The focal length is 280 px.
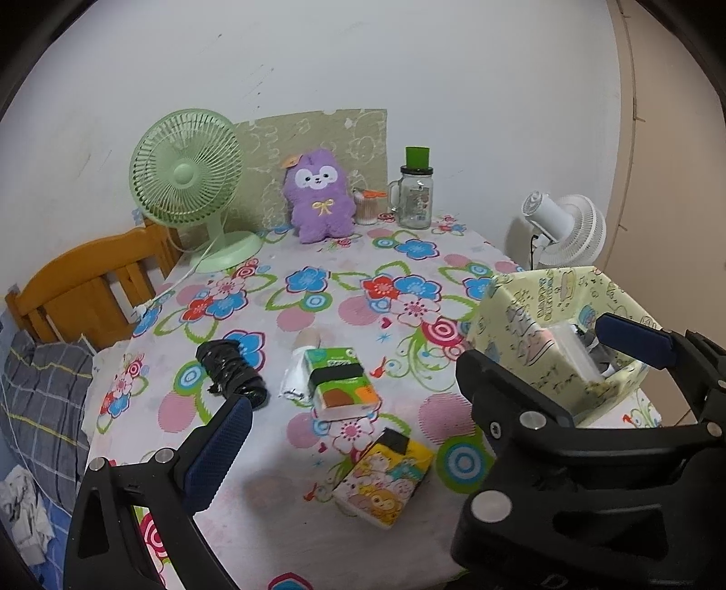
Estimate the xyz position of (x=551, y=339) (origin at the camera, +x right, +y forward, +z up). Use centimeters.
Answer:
(14.4, 18.3, -1.7)

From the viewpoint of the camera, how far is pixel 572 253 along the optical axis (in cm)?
63.0

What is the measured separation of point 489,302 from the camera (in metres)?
0.260

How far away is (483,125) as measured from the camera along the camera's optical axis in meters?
0.608

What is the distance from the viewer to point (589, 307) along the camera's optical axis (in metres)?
0.297

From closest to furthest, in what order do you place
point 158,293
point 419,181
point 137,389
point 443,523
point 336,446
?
1. point 443,523
2. point 336,446
3. point 137,389
4. point 158,293
5. point 419,181

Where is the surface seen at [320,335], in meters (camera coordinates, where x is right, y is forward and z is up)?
(-0.057, 0.347, -0.022)

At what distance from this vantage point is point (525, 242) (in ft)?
2.939

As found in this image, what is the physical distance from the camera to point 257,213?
633mm

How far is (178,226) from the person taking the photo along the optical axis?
407 mm

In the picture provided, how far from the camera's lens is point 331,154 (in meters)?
0.576

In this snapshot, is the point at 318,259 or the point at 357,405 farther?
the point at 318,259

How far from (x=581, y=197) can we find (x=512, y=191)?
242mm

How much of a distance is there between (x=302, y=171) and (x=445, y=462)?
58.9 cm

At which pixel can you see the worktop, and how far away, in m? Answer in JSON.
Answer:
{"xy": [363, 272], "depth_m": 0.464}

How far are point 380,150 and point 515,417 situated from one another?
71.1cm

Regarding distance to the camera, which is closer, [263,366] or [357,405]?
[357,405]

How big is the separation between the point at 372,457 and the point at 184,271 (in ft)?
1.811
